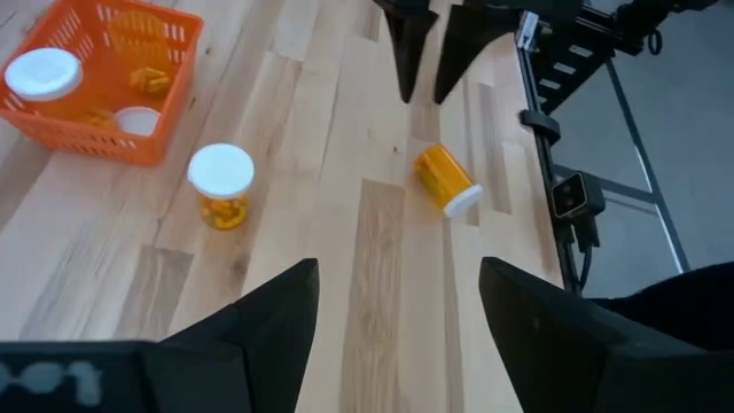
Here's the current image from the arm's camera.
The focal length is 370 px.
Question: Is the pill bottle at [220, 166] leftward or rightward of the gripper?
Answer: Going by the photo, left.

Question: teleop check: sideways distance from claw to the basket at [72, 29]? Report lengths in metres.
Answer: Roughly 0.273 m left for the basket at [72, 29].

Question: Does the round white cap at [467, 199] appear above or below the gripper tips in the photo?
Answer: In the photo, the round white cap at [467, 199] is above the gripper tips.

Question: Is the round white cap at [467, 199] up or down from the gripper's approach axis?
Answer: Go down.

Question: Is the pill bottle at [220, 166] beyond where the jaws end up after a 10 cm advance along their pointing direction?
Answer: Yes.

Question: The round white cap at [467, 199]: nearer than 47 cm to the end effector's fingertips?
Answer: Yes.

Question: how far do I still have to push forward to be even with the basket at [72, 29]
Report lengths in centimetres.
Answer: 26.1 cm along the approach axis.

